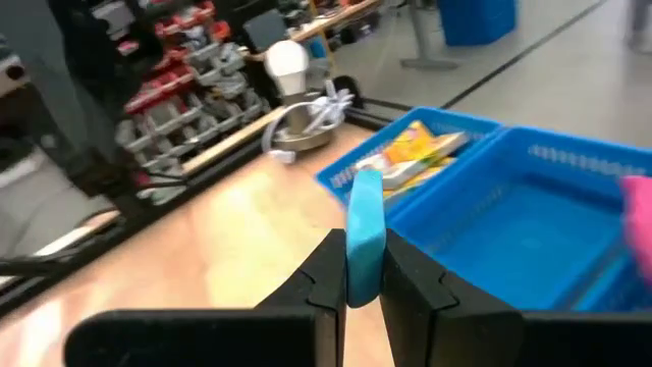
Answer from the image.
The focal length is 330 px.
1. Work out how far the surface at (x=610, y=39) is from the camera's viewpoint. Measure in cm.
The surface at (x=610, y=39) sits about 209.9cm away.
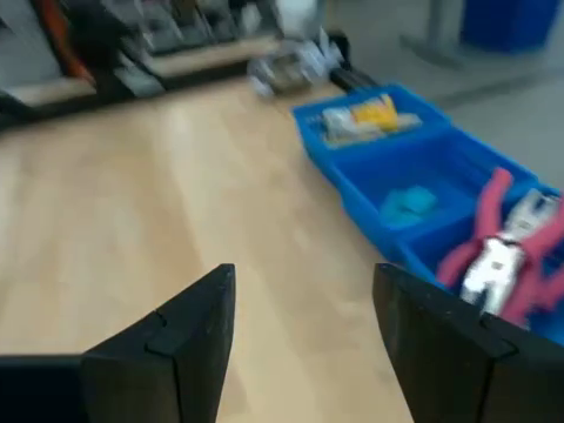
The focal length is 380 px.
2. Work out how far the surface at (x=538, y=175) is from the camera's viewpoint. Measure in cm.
The surface at (x=538, y=175) sits about 175.7cm away.
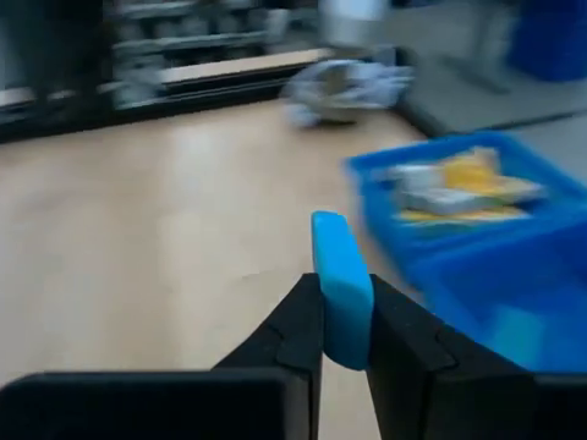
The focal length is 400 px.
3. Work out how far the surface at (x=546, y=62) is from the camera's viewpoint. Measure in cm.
The surface at (x=546, y=62) sits about 265.4cm away.
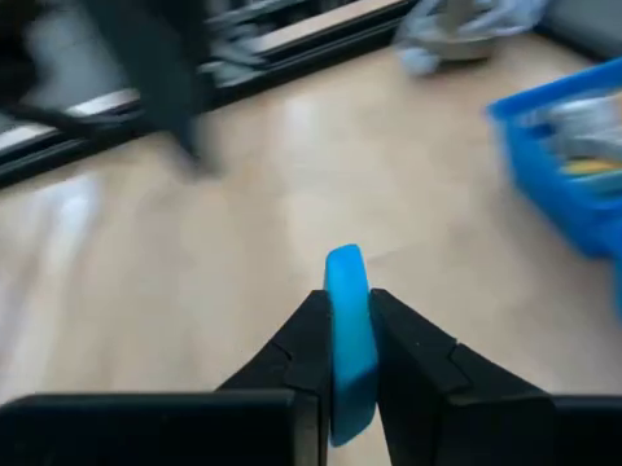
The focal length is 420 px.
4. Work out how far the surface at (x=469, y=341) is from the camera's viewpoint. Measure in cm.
The surface at (x=469, y=341) sits about 23.2cm away.
